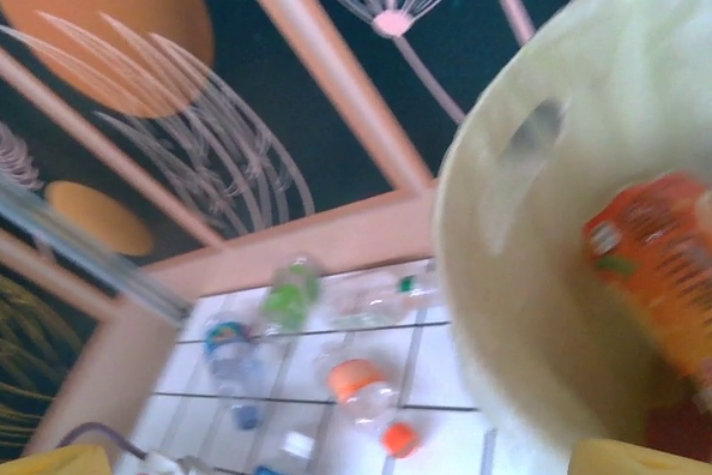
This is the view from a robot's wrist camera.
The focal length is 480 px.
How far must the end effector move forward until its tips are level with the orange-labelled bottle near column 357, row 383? About 32.6 cm.
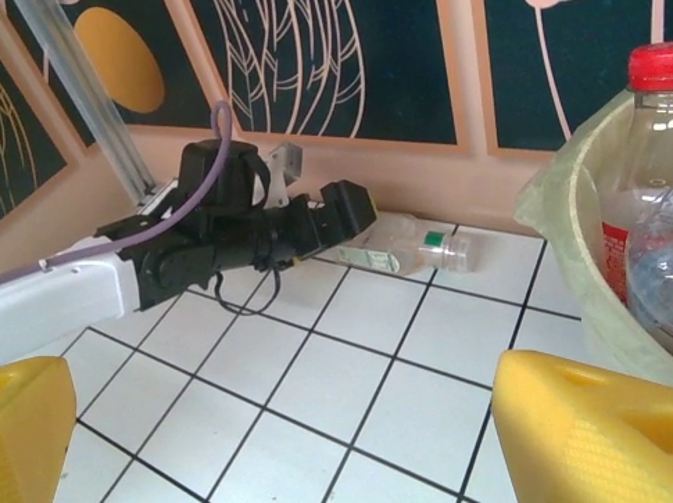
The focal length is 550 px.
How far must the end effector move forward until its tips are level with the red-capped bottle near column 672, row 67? About 16.8 cm.
